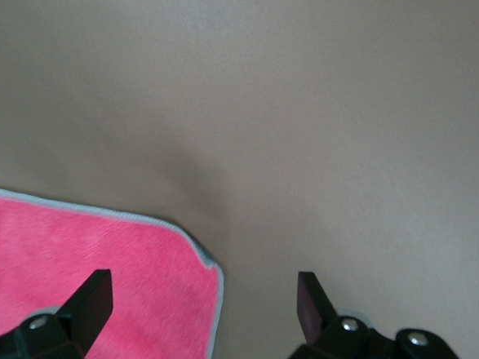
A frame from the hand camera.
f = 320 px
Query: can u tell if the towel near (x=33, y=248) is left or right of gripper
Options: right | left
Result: left
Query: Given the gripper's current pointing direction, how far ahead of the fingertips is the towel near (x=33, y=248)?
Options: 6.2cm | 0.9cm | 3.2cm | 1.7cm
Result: 6.2cm
